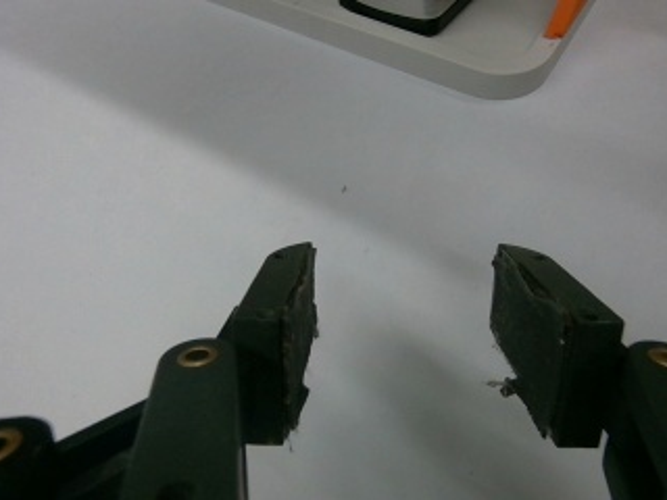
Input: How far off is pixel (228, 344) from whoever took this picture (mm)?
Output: 70 mm
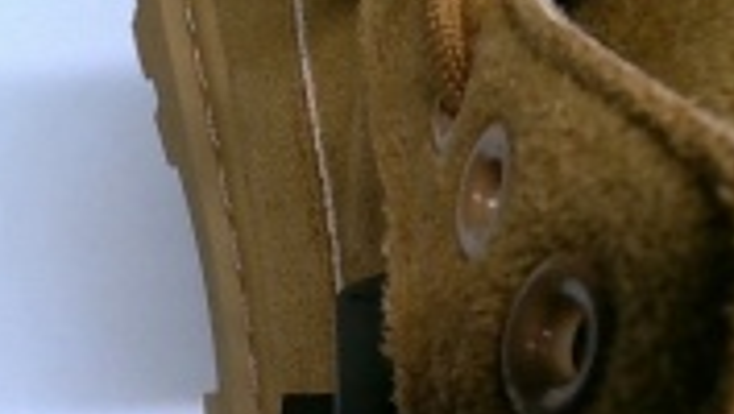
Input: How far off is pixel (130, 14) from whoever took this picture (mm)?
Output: 380 mm
